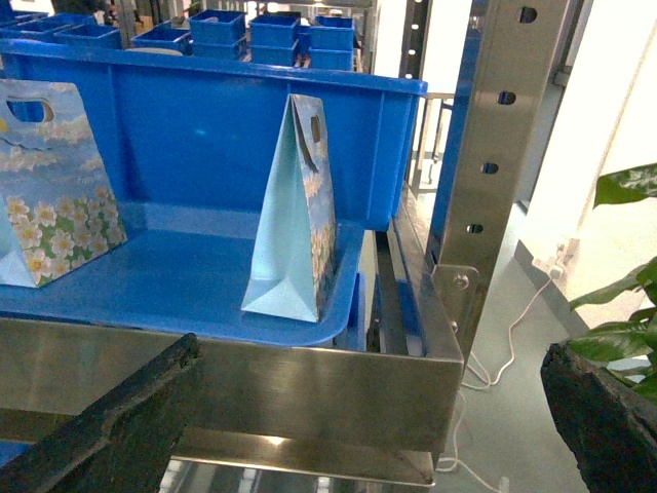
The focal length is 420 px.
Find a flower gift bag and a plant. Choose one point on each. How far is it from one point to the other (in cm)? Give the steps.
Flower gift bag: pixel (56, 196), depth ~ 34.4 cm
Plant: pixel (626, 185), depth ~ 84.3 cm
Offset in the image plane ~ 83.1 cm
Depth offset = 84.3 - 34.4 = 49.9 cm
Distance = sqrt(offset in the image plane**2 + depth offset**2) = sqrt(83.1**2 + 49.9**2) = 96.9 cm
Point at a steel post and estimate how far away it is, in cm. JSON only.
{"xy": [503, 154], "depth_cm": 29.6}
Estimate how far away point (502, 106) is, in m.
0.281
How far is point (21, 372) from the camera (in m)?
0.245
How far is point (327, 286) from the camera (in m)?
0.331
